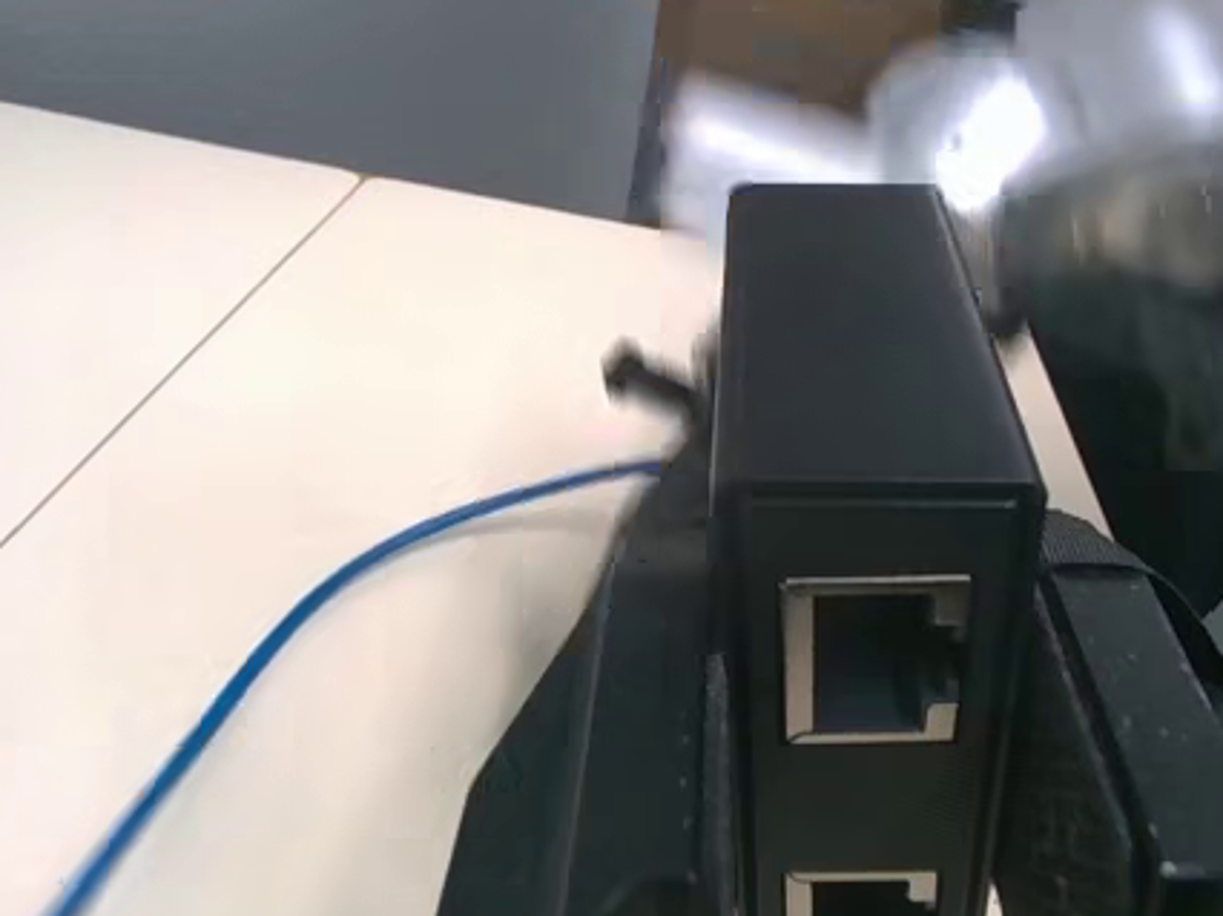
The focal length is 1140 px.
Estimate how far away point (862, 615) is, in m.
0.071
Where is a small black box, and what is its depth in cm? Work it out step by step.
Pixel: (877, 475)
Edges: (722, 605), (1032, 605)
Apparent span = 1032 - 722 = 310 px
Physical span ≈ 1.9 cm
Depth = focal length × physical span / apparent span = 1140 × 1.9 / 310 = 7.0 cm
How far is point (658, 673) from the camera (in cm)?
6.7
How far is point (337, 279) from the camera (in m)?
0.524
